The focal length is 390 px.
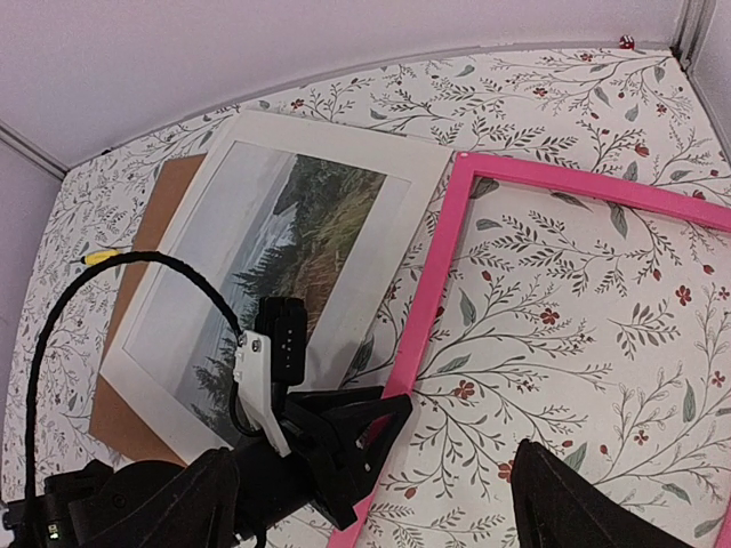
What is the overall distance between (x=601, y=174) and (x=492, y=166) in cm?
10.4

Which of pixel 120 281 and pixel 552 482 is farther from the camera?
pixel 120 281

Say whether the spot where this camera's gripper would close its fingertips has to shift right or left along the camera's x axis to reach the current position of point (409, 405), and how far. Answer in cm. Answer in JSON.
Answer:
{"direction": "right", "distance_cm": 3.0}

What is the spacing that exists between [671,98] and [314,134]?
0.421 m

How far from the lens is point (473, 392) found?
289mm

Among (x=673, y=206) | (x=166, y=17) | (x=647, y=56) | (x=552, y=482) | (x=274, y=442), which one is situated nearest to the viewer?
(x=552, y=482)

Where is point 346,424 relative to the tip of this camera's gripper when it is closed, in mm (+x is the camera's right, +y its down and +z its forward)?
(-14, 42, 135)

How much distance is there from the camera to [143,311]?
426 millimetres

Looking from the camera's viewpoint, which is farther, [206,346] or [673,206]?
[206,346]

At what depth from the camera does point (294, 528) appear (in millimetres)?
288

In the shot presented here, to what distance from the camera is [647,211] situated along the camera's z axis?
0.289m

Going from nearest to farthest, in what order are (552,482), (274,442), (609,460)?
(552,482) → (274,442) → (609,460)

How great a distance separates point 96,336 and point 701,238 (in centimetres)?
71.7

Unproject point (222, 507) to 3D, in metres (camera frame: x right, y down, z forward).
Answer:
(-0.040, 0.065, 0.089)

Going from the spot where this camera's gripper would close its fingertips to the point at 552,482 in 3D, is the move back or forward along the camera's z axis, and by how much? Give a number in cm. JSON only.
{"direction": "back", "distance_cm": 2.0}

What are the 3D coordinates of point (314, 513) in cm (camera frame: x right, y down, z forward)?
(-4.5, 20.7, 28.8)

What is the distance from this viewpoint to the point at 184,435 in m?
0.347

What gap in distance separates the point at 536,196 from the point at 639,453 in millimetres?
238

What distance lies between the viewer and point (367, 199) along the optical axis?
37.8cm

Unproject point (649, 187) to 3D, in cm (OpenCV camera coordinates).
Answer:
(25.6, -7.6, 28.4)

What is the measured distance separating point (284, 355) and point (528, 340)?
0.189m

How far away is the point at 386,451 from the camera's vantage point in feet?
0.836

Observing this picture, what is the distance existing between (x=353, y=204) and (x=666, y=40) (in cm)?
47.9

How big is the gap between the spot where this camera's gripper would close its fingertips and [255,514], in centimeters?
14.3

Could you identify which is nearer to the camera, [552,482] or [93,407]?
[552,482]

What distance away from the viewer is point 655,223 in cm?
28.3

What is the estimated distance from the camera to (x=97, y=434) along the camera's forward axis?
0.386m
